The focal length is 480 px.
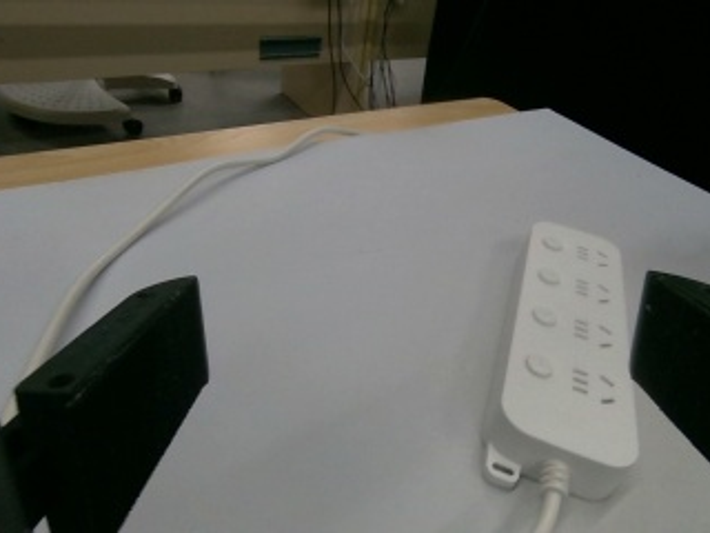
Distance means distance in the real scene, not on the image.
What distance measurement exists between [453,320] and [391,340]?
0.159ft

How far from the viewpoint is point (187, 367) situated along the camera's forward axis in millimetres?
91

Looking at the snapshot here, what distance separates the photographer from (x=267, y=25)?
1.386m

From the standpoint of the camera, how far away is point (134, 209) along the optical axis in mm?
368

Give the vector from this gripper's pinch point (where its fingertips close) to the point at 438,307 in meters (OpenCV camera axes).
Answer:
(0.044, 0.020, 0.213)

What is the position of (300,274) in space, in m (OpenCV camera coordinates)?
(-0.037, 0.005, 0.334)

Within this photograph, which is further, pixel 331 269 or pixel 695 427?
pixel 331 269

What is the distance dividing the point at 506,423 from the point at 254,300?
0.551ft

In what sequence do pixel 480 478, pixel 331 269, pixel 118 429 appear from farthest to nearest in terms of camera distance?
pixel 331 269 > pixel 480 478 > pixel 118 429

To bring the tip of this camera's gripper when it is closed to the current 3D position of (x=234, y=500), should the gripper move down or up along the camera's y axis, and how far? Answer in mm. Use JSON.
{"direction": "down", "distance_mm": 96}

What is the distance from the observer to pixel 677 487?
24.2 cm

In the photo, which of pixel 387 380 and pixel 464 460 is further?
pixel 387 380

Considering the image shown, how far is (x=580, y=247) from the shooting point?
0.347 meters

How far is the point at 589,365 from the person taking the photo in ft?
0.851

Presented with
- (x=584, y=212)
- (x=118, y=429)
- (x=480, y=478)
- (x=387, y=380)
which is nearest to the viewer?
(x=118, y=429)

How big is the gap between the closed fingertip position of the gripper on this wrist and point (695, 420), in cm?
5.9

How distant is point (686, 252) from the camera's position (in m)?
0.416

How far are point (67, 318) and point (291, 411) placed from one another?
145 mm

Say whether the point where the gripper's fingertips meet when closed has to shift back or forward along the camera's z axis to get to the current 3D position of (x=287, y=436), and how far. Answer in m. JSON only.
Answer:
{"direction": "forward", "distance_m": 0.127}

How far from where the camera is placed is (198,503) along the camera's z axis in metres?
0.211

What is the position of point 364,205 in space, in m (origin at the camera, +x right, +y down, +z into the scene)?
(0.009, -0.052, 0.412)

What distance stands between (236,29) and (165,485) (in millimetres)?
1386

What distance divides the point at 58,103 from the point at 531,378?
1.763 metres

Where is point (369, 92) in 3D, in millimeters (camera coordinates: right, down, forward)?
(53, -617, 1704)

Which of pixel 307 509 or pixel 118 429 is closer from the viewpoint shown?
pixel 118 429

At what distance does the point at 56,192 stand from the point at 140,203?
65 millimetres

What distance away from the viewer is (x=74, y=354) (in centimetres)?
6.9
